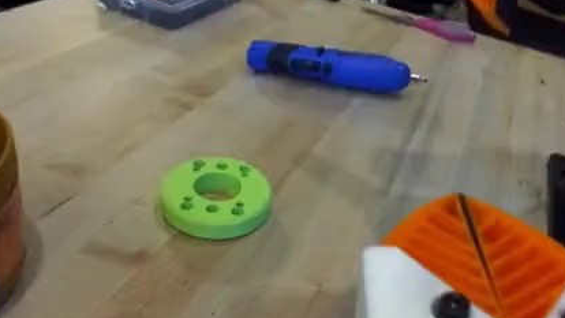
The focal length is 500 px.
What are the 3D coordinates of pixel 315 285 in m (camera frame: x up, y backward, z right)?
(-0.093, -0.360, 0.025)

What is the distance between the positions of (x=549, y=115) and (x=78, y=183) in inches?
22.84

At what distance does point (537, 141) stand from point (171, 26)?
1.666ft

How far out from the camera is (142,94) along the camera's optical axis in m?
0.560

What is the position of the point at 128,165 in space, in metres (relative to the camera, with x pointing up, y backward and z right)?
(-0.007, -0.455, -0.133)

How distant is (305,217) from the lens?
16.60 inches

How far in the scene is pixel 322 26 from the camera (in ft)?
2.676

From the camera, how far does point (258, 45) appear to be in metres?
0.631

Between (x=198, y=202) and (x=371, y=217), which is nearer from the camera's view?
(x=198, y=202)

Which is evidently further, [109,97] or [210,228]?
[109,97]

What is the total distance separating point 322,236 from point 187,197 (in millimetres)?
112

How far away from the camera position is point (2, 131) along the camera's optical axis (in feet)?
1.032

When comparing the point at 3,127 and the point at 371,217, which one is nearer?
the point at 3,127

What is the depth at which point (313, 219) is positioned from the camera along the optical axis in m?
0.421

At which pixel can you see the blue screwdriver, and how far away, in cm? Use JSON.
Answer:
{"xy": [329, 68], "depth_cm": 61.5}

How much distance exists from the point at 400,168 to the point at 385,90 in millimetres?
157

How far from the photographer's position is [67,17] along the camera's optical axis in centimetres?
70.6

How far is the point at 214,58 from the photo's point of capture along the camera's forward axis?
0.663 metres
